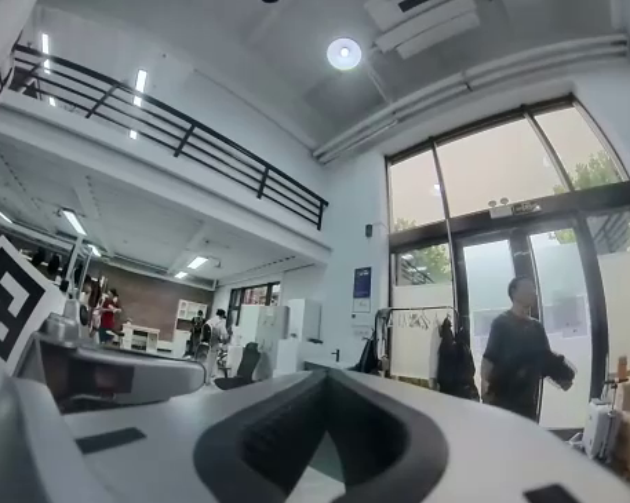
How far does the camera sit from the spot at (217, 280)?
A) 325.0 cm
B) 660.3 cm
B) 660.3 cm

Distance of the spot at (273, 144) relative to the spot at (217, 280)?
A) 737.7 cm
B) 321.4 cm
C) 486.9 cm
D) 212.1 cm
C) 486.9 cm

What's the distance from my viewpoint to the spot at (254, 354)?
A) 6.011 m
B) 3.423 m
B) 3.423 m

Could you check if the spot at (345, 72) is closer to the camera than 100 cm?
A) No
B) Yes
A) No

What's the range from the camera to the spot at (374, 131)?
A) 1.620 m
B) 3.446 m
B) 3.446 m

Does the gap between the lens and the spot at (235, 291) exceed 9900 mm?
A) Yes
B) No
B) No

